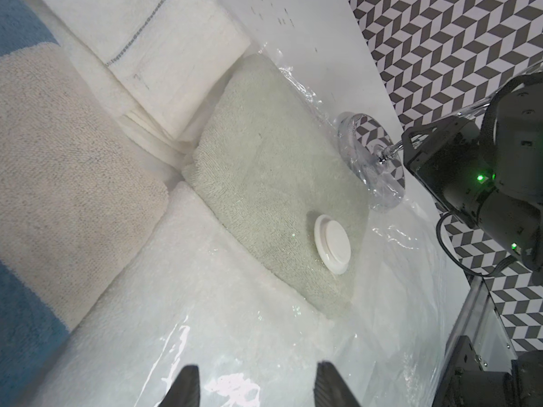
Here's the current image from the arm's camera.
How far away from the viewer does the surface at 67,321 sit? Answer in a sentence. Judging by eye, the surface at 67,321 is 0.145 m from the camera.
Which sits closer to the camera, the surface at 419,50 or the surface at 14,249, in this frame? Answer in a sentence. When the surface at 419,50 and the surface at 14,249 are compared by distance to the camera, the closer is the surface at 14,249.
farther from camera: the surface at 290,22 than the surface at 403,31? Nope.
